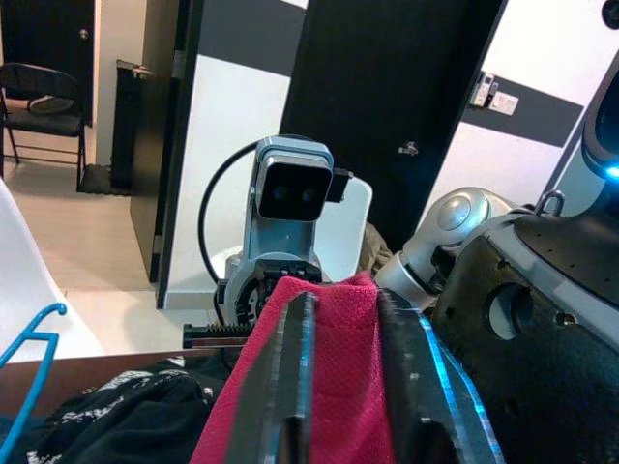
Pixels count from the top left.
Measured from the camera, the red cloth seen at (335, 358) is 9.9 cm away.
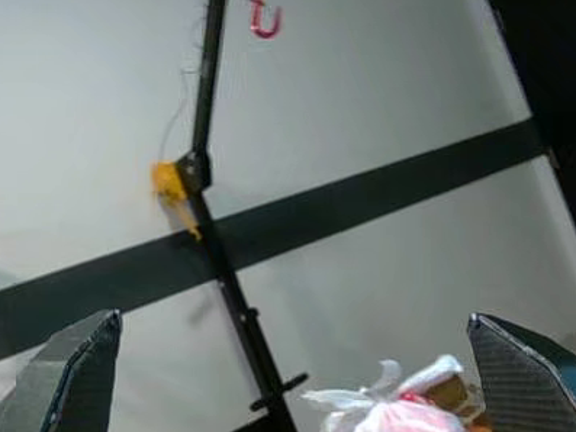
Measured from the camera, the surface at (386, 370) is 78.1 cm away.
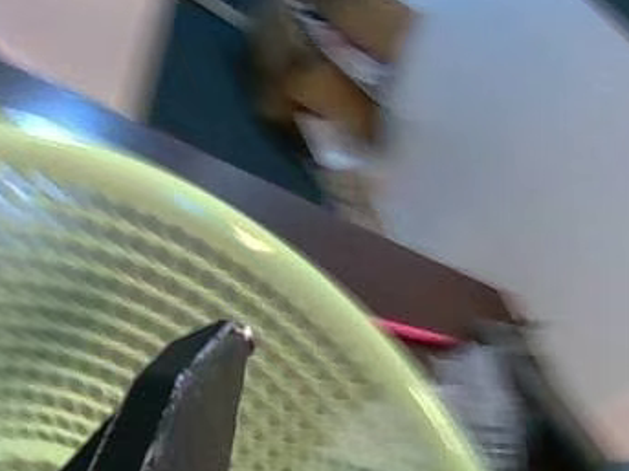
Measured from the camera, the green basket seen at (98, 349) is 30.7 cm away.
